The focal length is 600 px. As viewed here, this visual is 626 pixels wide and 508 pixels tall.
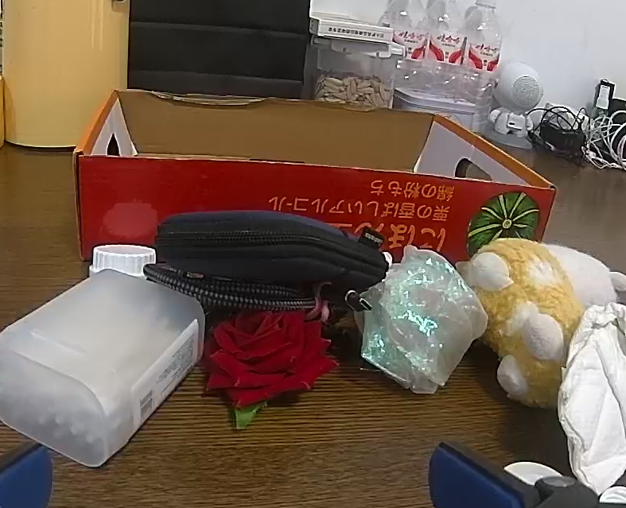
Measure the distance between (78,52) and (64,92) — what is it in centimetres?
4.4

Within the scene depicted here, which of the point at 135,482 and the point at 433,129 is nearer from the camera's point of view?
the point at 135,482

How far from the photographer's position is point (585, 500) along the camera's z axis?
8.7 cm

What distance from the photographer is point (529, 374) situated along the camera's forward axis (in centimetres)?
27.3

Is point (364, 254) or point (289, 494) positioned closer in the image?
point (289, 494)

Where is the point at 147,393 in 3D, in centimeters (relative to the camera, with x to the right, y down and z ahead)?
(-6.5, 5.5, 22.4)

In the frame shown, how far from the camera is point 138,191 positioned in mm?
344

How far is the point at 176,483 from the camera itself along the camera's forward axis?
212 mm

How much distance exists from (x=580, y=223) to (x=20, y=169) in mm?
568

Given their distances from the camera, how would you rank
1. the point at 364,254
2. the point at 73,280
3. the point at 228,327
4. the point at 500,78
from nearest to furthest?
1. the point at 228,327
2. the point at 364,254
3. the point at 73,280
4. the point at 500,78

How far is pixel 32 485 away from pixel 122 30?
1.852ft

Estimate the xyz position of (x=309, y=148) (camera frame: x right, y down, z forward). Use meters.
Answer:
(-0.002, -0.107, 0.594)

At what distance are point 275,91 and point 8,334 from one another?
590mm

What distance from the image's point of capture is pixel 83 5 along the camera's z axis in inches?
20.71

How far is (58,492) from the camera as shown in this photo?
0.641 feet

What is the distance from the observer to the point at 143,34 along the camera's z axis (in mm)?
684

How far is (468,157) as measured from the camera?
0.54m

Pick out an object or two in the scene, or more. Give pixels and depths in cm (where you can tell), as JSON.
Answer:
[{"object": "black pouch", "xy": [270, 247], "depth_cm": 24.8}, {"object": "clear plastic container", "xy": [87, 366]}, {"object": "red cardboard box", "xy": [309, 199], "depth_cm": 37.0}]
